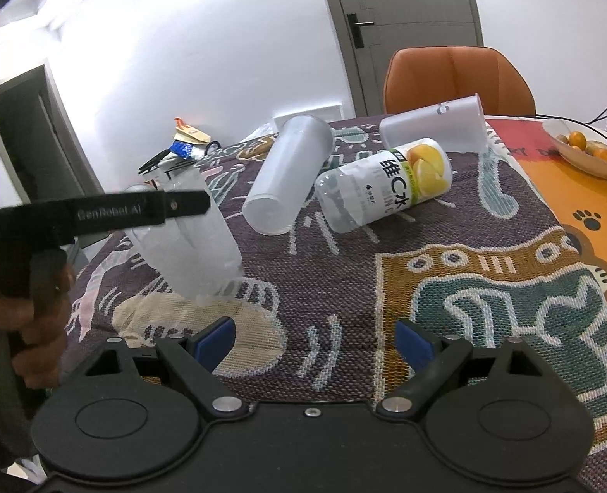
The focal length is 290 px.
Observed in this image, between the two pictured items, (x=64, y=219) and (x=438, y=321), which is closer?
(x=64, y=219)

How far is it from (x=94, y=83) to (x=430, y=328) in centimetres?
292.3

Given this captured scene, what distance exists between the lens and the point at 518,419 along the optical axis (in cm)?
4.0

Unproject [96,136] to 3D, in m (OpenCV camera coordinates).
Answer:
(-2.007, -1.060, 2.109)

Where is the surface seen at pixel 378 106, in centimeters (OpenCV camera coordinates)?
(46.3, -87.6, 161.6)

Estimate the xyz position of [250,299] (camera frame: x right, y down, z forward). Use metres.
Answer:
(-0.046, 0.046, 0.248)

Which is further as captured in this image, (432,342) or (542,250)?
(542,250)

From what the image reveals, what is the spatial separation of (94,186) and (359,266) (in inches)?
116.21

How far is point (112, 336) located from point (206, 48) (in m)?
1.972

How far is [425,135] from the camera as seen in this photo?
1.170ft

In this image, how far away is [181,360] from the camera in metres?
0.074

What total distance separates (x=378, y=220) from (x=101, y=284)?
0.383 m

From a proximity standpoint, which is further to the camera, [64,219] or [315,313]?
[315,313]

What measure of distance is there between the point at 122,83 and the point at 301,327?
100.93 inches

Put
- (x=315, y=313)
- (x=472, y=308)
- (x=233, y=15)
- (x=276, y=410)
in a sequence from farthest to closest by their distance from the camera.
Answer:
(x=233, y=15) → (x=315, y=313) → (x=472, y=308) → (x=276, y=410)

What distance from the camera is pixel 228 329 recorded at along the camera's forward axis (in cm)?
12.5

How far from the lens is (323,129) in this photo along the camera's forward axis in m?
0.386

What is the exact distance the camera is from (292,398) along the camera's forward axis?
0.167m

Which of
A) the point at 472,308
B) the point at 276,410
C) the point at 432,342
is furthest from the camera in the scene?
the point at 472,308

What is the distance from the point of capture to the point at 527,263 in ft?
0.596

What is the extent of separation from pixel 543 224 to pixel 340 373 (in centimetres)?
21.5

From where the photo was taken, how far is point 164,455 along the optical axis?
0.037 metres

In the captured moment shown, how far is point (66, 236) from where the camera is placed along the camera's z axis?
10.0cm
